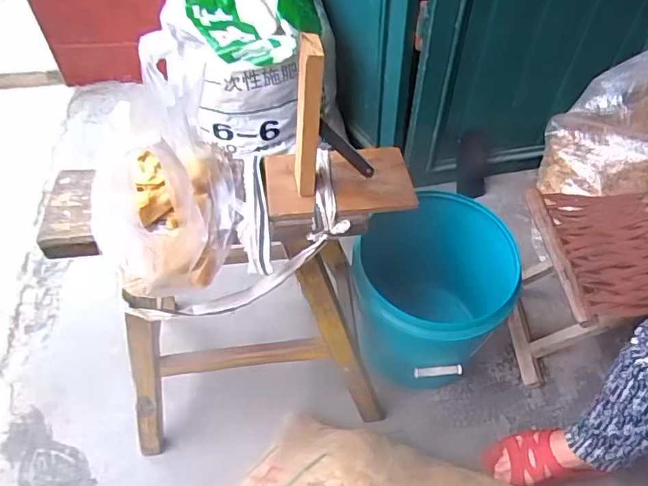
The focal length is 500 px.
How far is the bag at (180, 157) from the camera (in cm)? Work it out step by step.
Endpoints: (161, 83), (161, 297)
Real size ≈ 23.8 cm
Apparent size = 297 − 83 = 214 px
Depth = focal length × real size ÷ apparent size = 500 × 23.8 ÷ 214 = 55.6 cm
